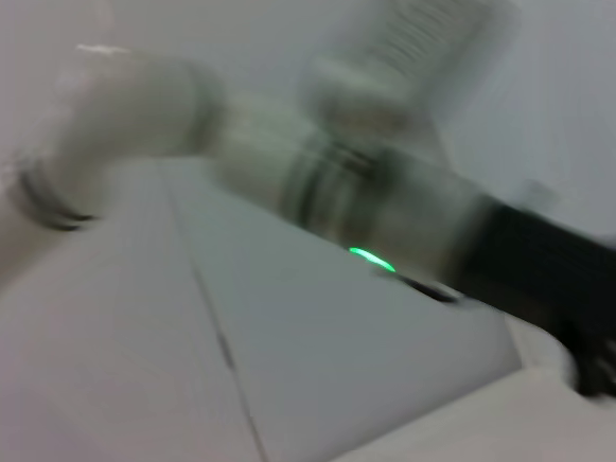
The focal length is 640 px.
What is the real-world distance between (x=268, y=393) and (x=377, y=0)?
576 mm

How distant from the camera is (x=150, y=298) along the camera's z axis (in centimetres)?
81.1

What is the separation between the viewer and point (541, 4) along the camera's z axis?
2.316 feet

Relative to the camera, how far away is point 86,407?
2.563 ft

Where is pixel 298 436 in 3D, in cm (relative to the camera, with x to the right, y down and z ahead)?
(-1.2, 26.8, 84.3)

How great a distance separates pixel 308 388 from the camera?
0.852 metres

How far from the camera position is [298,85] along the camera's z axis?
0.892 m

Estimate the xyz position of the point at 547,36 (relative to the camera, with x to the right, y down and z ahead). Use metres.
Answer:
(0.265, -0.215, 0.709)

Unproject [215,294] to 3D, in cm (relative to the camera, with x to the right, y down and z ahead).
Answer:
(-11.9, 8.2, 83.2)

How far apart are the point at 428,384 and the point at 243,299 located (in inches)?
11.29

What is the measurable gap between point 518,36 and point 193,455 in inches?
25.17

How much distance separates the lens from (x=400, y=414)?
2.884ft

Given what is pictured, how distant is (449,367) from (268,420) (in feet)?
0.865

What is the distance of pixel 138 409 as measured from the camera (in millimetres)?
796

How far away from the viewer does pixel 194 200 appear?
0.835 m

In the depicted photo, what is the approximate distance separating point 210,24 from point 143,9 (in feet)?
0.284

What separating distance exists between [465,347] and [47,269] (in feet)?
1.852

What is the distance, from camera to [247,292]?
2.765 feet
